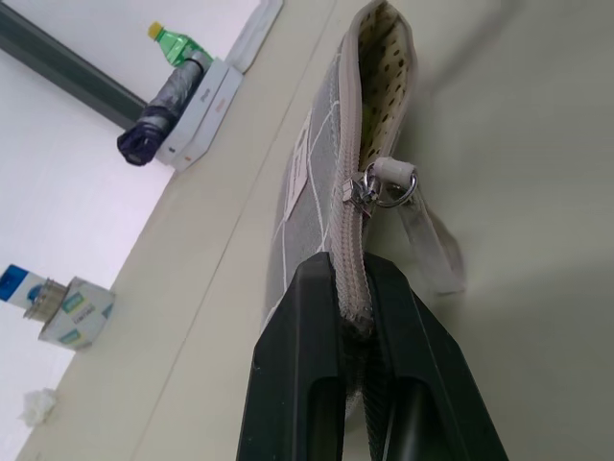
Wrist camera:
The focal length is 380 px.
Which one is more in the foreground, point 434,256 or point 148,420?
point 434,256
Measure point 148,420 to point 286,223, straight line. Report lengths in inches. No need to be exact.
8 inches
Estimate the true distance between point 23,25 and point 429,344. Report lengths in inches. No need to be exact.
41 inches
